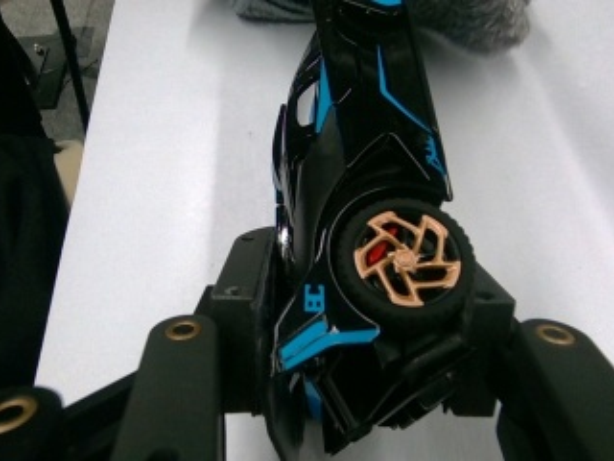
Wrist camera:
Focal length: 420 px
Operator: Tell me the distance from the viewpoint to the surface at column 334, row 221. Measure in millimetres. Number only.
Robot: 77
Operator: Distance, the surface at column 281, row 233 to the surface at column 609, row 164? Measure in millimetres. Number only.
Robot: 132
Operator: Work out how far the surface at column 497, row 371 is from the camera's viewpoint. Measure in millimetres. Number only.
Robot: 72
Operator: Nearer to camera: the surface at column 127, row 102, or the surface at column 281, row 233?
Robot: surface at column 281, row 233
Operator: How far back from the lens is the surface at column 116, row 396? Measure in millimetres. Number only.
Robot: 60
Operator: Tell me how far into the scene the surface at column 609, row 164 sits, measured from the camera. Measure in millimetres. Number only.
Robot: 153
